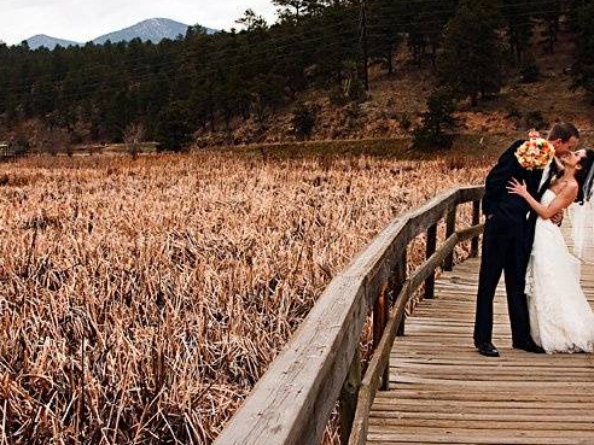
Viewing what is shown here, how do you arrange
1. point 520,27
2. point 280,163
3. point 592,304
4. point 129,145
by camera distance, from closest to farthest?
point 592,304 → point 280,163 → point 129,145 → point 520,27

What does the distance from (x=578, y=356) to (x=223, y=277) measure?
3.58m

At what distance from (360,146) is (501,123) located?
1205cm

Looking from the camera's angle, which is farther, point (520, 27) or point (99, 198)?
point (520, 27)

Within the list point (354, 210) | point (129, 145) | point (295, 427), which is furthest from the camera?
point (129, 145)

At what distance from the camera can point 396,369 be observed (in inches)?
192

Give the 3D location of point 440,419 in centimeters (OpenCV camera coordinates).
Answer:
(86, 119, 397)

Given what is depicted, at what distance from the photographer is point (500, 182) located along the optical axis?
17.9 ft

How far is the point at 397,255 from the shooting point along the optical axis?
4759mm

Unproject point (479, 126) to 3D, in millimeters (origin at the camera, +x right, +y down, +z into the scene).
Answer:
(14736, -7783, 52811)

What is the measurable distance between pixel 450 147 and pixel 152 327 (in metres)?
43.0

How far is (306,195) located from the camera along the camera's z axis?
15.5 m

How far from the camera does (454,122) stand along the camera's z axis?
46695 millimetres

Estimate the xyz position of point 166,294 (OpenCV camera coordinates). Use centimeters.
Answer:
(-131, 72, 660)

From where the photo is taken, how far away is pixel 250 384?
4876mm

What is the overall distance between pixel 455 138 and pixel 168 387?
45.5m

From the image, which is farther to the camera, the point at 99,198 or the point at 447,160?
the point at 447,160

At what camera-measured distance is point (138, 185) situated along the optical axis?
19565mm

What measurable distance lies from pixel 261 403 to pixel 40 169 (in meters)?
32.7

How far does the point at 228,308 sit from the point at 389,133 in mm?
51402

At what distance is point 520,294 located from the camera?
5.40 meters

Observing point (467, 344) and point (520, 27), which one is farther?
point (520, 27)

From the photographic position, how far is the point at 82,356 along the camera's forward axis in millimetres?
4975
